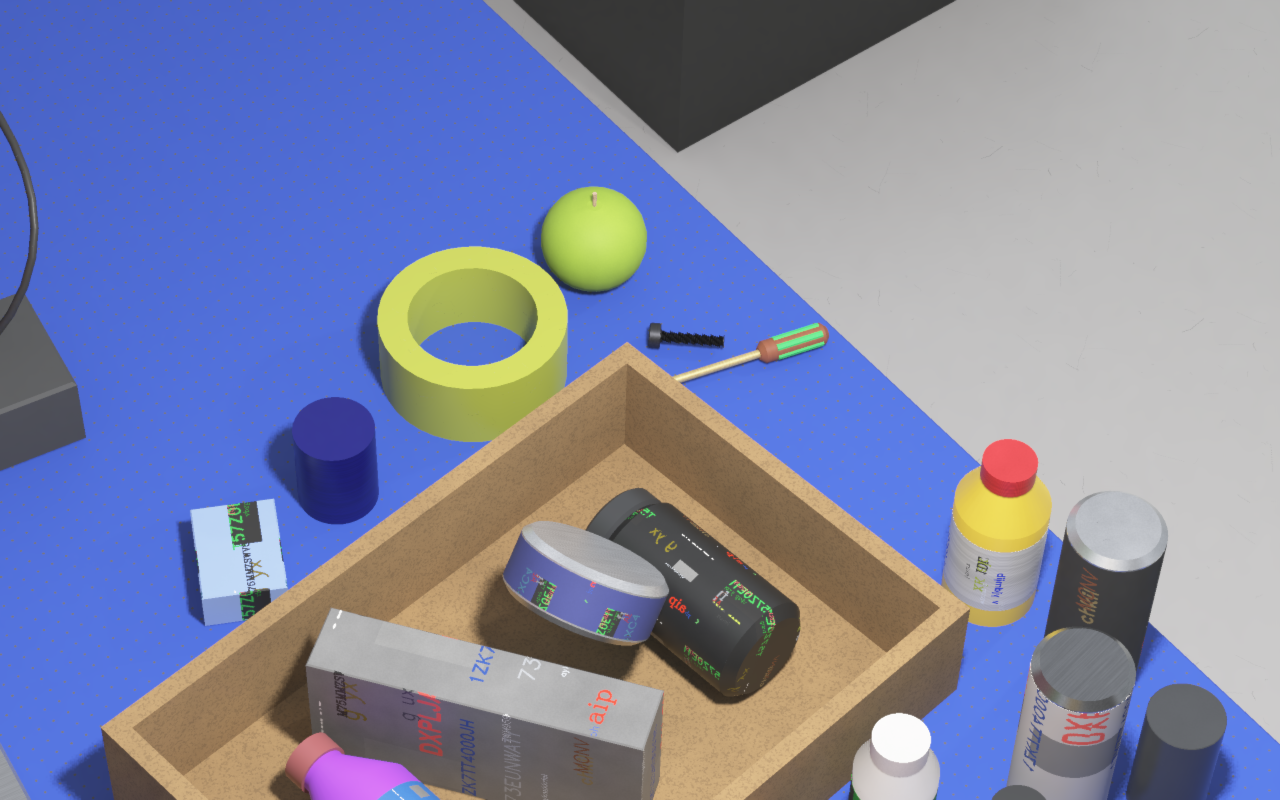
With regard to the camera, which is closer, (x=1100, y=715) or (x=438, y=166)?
(x=1100, y=715)

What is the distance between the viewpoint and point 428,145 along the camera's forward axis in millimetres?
2053

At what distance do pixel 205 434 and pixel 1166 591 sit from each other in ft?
3.92

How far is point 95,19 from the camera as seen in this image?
2.12 m

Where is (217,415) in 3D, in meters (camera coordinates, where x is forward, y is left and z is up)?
(1.907, 0.247, -0.009)

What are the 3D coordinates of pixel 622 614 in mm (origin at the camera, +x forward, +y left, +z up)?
(1702, 9, -112)

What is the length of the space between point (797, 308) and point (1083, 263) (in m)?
1.17

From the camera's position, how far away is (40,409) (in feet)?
6.08

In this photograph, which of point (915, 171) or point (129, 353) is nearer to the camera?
point (129, 353)

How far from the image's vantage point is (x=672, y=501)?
187.0cm

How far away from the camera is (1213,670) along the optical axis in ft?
9.16

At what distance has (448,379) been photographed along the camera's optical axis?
186.6 cm

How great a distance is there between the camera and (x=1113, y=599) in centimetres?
170.4

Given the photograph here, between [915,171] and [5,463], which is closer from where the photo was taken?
[5,463]

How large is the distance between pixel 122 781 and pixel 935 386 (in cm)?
141.5

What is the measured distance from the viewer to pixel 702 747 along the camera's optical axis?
1.76 m

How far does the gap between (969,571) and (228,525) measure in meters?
0.41
